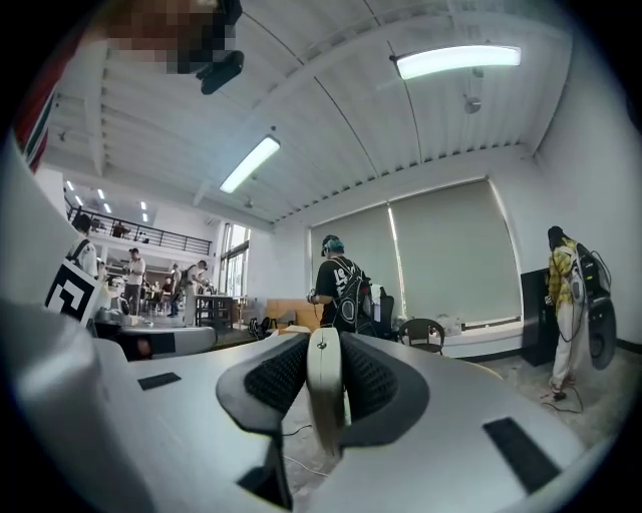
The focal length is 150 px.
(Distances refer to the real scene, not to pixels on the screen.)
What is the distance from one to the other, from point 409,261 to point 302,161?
239.9cm

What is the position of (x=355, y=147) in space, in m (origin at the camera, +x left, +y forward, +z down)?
(-0.456, 1.926, -1.640)

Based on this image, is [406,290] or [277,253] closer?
[406,290]

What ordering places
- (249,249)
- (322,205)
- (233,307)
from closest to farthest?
(322,205)
(233,307)
(249,249)

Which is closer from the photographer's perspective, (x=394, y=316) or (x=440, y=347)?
(x=440, y=347)

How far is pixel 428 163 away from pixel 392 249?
1.673 m

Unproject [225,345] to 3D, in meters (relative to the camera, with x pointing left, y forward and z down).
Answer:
(1.953, 2.451, 1.696)

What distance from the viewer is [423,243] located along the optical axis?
7.474 feet

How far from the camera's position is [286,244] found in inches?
151.74

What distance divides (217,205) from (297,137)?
7.943ft

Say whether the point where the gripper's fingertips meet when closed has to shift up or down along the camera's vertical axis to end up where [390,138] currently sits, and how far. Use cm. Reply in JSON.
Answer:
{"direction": "up", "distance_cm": 176.4}

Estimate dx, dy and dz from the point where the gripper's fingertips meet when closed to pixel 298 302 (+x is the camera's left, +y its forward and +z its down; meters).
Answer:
(0.568, 3.150, 0.895)

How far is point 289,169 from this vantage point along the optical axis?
231.8 cm

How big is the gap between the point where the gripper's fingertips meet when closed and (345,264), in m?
1.261

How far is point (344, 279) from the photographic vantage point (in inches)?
49.65

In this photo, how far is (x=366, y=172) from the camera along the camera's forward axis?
2.452 meters

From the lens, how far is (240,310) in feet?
12.842

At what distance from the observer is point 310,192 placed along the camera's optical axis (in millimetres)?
2991

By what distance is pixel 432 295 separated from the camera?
6.843 feet

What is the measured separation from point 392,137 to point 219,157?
2594 mm

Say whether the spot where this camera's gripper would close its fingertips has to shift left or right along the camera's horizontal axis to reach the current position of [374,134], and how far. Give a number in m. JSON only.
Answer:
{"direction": "right", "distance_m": 0.692}

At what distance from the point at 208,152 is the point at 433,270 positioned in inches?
155.16

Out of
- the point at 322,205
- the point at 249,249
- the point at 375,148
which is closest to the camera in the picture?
the point at 375,148

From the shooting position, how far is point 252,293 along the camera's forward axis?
4411 mm

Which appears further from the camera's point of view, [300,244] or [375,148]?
[300,244]

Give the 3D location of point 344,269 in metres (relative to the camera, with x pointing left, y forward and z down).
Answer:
(-0.173, 1.305, 0.086)

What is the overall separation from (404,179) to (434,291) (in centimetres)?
193.7
